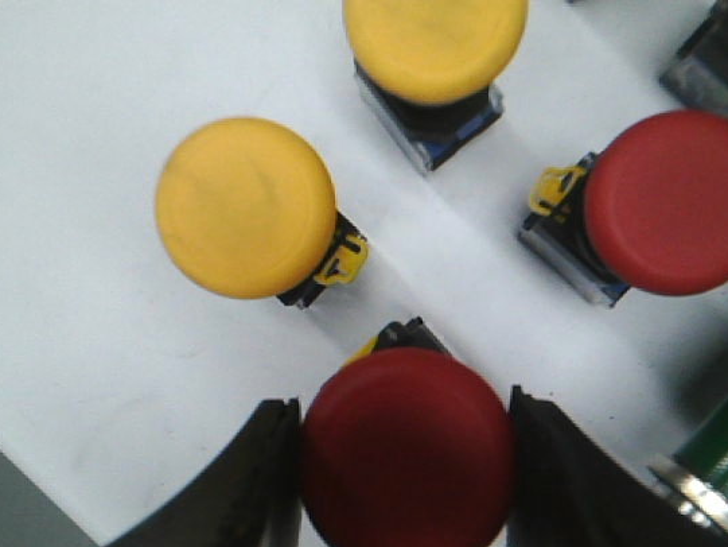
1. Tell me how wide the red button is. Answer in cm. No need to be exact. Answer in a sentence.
Side to side, the width of the red button is about 4 cm.
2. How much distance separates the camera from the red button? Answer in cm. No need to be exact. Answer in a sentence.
The photo places the red button at a depth of 11 cm.
